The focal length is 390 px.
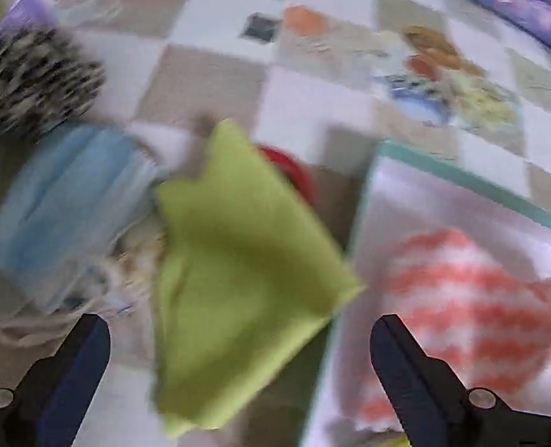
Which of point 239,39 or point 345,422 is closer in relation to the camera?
point 345,422

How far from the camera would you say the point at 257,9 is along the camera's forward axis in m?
0.24

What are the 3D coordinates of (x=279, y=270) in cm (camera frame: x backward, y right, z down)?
(-15.0, 0.2, 1.8)

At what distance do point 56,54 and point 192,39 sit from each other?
0.322ft

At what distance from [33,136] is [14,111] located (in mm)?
25

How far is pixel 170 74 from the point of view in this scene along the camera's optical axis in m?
0.21

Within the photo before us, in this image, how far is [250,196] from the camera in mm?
165

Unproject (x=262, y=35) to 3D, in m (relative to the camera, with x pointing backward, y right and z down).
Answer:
(-0.229, -0.006, -0.120)

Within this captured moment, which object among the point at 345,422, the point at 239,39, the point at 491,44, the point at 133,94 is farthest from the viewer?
the point at 491,44

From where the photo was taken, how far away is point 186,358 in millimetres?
148

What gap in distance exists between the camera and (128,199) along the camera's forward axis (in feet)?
0.53

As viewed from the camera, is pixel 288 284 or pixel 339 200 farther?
pixel 339 200

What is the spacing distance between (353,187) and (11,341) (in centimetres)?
19.2

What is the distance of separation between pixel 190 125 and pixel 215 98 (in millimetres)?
22

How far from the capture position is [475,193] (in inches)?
7.94

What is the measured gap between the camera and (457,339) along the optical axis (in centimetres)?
14.5

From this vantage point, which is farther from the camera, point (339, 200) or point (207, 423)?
point (339, 200)

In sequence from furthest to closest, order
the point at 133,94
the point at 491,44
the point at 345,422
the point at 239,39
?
the point at 491,44 → the point at 239,39 → the point at 133,94 → the point at 345,422

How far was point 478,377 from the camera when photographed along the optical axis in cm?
14.6

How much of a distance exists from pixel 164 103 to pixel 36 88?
0.08 metres

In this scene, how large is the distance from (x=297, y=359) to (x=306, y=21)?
8.32 inches

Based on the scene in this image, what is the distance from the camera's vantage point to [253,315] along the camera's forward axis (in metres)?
0.15

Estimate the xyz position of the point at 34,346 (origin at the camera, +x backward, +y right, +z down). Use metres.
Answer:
(-0.151, -0.111, 0.059)
